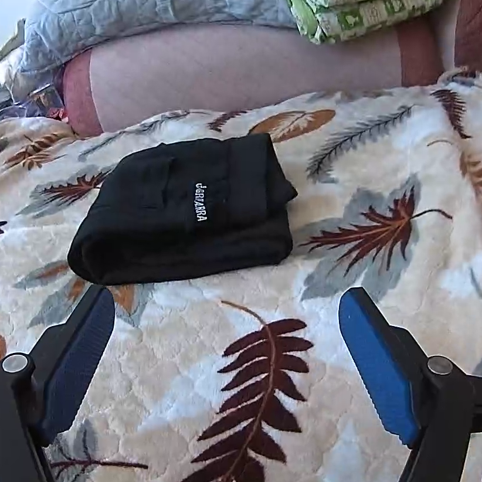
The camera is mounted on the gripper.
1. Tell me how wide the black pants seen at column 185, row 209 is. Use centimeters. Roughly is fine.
19 cm
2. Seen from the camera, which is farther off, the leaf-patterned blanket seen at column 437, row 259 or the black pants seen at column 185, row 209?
The black pants
